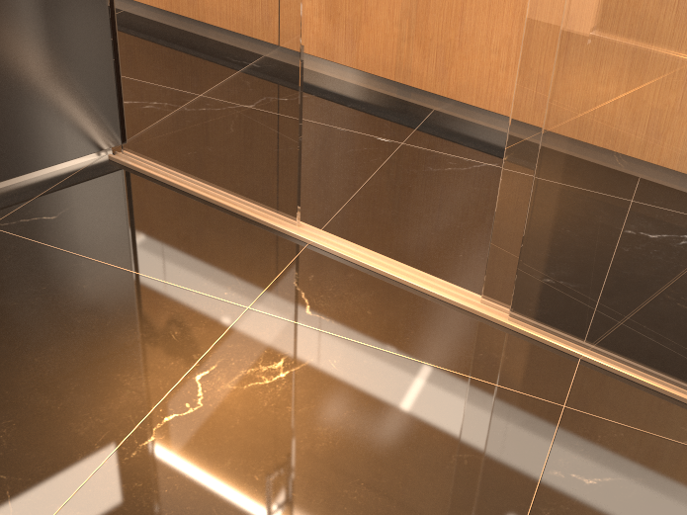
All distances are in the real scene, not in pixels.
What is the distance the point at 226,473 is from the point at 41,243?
48.4 inches

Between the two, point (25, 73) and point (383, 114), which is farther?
point (383, 114)

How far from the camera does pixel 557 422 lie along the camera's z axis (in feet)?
7.78

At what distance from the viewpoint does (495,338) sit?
8.76 ft

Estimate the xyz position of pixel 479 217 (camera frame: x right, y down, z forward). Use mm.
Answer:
(514, -149, 3275)

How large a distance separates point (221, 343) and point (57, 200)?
1037 mm

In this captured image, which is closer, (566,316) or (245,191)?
(566,316)

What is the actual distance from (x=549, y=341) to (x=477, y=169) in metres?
1.15

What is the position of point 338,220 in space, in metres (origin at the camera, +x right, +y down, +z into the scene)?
(-0.02, -0.13, 3.21)

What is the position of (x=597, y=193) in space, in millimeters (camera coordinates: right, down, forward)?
(692, -175, 2343)

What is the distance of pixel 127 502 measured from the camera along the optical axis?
2.10 m

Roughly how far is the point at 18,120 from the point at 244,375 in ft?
4.48

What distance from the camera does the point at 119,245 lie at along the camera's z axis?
3009mm

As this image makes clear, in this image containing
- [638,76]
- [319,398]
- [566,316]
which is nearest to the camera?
[638,76]

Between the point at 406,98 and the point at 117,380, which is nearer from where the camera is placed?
the point at 117,380

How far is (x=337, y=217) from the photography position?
3227 millimetres

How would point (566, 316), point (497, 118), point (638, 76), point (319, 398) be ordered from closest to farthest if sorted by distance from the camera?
point (638, 76) < point (319, 398) < point (566, 316) < point (497, 118)

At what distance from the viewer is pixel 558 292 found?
8.40ft

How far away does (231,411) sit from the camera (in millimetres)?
2367

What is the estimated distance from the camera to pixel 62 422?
7.59ft

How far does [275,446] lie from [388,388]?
0.37 meters

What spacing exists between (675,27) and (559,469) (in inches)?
44.7

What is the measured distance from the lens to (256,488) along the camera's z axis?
2.15m
